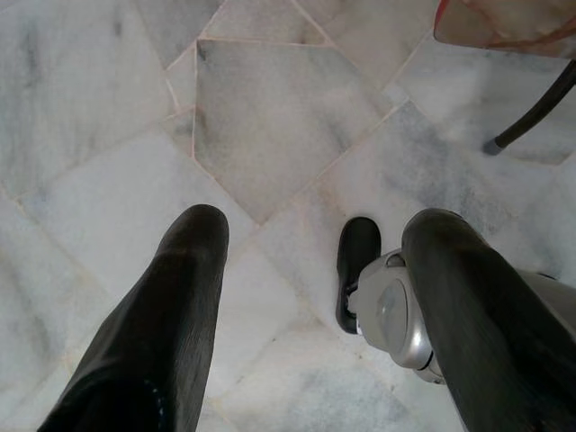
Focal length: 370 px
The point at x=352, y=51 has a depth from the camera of 63.5 cm.
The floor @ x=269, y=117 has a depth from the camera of 64.4 cm.
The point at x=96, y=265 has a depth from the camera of 66.9 cm.
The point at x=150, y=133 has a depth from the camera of 65.9 cm.
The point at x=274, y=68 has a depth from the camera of 64.3 cm.
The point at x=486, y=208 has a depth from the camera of 62.5 cm.
